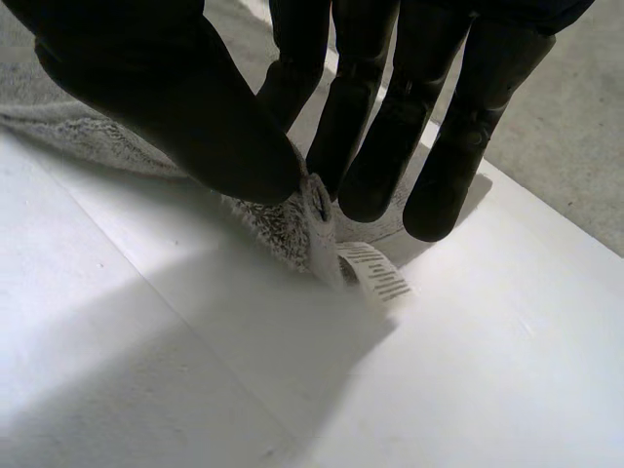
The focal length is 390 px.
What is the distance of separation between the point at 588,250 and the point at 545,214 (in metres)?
0.066

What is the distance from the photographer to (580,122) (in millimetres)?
498

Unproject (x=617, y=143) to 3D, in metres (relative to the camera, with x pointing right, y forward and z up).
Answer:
(0.393, 0.484, 0.111)

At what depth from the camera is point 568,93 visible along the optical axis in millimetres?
495

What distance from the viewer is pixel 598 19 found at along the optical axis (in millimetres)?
459

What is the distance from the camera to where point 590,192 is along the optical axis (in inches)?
20.25

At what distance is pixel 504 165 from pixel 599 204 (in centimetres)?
13.0

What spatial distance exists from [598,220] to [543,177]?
3.54 inches

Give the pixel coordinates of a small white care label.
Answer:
(374, 274)

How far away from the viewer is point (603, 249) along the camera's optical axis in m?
0.507

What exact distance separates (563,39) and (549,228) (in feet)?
0.790

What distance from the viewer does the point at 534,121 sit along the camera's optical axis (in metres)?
0.525

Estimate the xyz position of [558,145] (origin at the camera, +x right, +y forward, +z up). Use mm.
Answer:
(340, 519, 116)

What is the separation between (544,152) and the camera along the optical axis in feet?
1.736

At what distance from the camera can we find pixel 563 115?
50.5 cm
